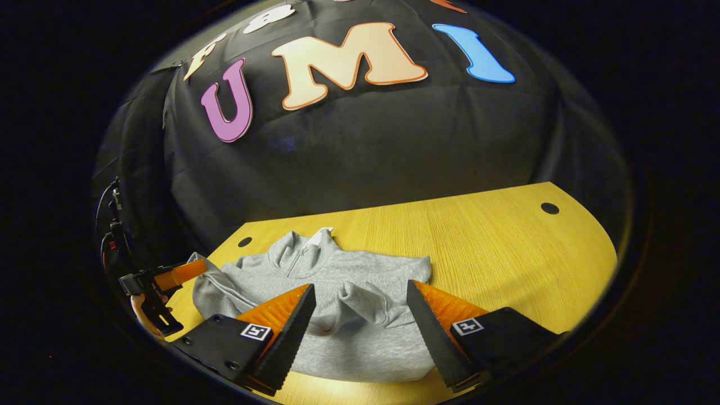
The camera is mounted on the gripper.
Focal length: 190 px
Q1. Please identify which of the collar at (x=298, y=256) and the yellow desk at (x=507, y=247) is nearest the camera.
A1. yellow desk

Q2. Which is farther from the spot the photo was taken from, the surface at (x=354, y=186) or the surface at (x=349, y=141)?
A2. surface at (x=354, y=186)

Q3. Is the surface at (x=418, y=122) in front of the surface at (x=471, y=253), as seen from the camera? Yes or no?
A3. No

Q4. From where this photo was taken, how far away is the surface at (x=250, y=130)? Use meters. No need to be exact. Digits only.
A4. 0.42

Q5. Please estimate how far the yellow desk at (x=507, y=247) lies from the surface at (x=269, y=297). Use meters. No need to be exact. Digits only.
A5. 0.45

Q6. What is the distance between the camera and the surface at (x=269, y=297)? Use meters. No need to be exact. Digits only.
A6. 0.25

